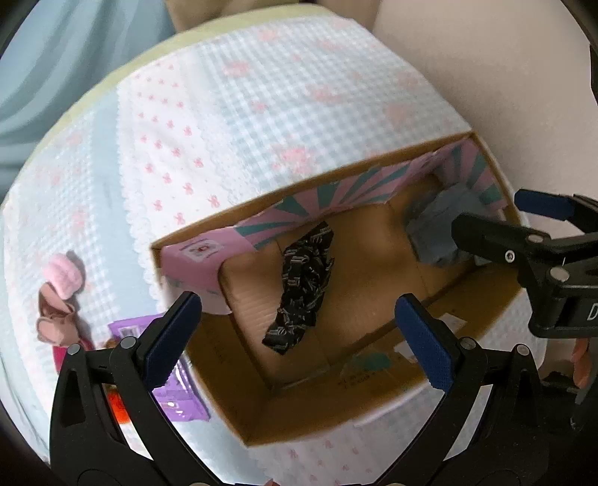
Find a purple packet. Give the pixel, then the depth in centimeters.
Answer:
(175, 392), 17.9 centimeters

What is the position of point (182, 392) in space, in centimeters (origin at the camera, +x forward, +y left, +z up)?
(18.2, 12.5, -17.4)

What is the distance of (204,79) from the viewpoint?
0.274m

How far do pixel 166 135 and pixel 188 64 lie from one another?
0.166 metres

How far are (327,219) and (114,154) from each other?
12.49 inches

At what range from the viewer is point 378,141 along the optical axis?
25.5 centimetres

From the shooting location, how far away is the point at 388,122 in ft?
0.865

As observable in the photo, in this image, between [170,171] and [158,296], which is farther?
[170,171]

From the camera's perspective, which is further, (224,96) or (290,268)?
(224,96)

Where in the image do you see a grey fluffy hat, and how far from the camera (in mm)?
[435,232], 186 mm

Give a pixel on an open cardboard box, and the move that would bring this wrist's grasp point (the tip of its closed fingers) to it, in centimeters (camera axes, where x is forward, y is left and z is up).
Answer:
[310,422], offset (-0.3, -0.9, -10.6)

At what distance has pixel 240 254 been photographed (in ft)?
0.702

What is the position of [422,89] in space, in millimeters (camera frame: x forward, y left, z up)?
(285, -206, 236)

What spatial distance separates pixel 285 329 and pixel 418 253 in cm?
15.1

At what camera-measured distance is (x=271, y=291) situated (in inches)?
8.30

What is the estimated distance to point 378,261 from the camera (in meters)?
0.223

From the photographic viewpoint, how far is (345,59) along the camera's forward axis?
0.291m

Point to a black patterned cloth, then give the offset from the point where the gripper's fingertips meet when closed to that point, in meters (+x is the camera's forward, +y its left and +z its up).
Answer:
(305, 286), offset (0.060, -0.006, -0.010)

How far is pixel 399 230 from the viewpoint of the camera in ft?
0.762

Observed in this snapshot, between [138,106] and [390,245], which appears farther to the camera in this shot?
[138,106]

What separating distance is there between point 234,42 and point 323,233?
384 millimetres
